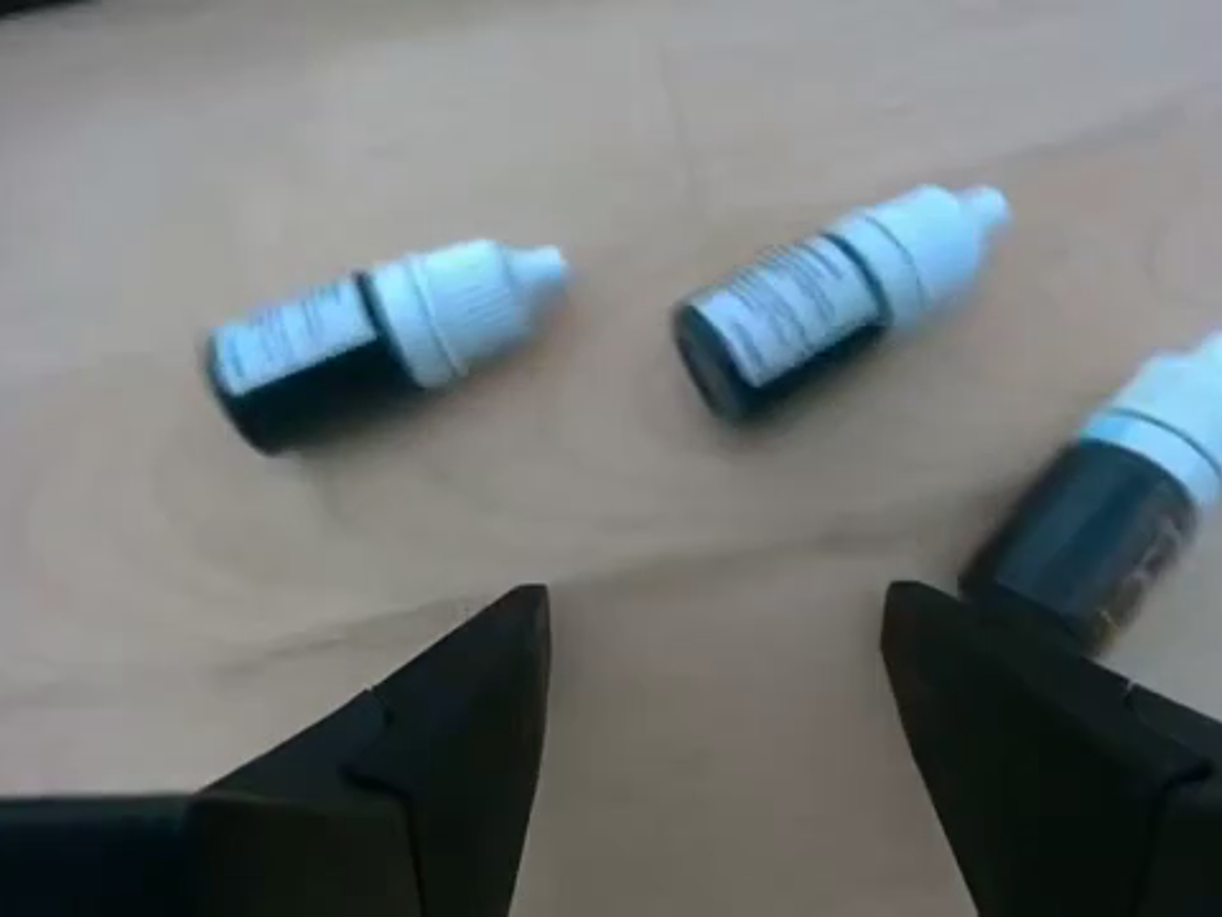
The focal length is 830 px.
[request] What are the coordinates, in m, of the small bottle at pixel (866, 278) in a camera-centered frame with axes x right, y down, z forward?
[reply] [0.031, -0.025, 0.110]
